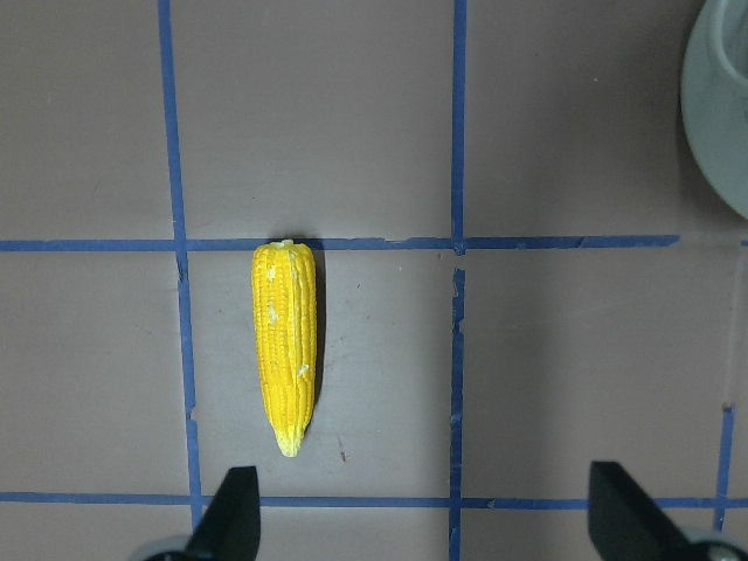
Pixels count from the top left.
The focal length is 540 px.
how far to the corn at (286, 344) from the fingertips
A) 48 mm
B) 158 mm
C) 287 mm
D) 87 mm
C
